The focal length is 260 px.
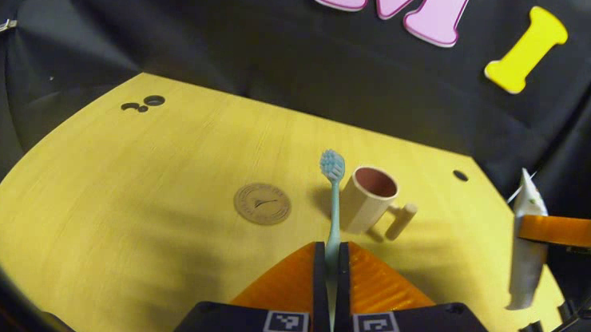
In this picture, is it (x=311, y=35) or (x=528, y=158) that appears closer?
(x=311, y=35)

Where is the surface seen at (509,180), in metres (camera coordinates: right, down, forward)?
(0.898, 0.110, 0.808)

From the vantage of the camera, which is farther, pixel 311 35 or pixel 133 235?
pixel 311 35

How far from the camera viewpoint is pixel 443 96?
0.573 m

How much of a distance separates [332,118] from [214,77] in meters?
0.352

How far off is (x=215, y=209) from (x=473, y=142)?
0.791m

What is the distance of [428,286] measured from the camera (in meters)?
0.335

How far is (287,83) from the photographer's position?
613mm

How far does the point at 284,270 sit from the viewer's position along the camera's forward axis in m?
0.108

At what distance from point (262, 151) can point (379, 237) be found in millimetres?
301

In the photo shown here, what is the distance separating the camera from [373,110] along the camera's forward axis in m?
0.645

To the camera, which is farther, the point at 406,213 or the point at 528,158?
the point at 528,158

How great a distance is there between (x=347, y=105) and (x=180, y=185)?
18.37 inches

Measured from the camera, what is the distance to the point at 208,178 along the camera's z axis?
428mm

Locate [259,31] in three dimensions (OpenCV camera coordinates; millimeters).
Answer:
(-93, -335, 495)

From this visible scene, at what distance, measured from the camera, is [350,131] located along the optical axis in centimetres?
69.8

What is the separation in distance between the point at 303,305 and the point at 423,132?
736mm

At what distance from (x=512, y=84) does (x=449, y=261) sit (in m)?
0.579

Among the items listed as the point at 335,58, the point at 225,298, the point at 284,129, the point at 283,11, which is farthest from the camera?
the point at 284,129

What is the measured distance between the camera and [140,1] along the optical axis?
41.3 centimetres

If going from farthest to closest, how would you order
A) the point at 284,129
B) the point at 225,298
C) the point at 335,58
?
the point at 284,129 → the point at 335,58 → the point at 225,298

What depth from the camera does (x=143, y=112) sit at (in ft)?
1.676

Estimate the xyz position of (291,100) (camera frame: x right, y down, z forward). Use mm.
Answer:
(-15, -196, 663)
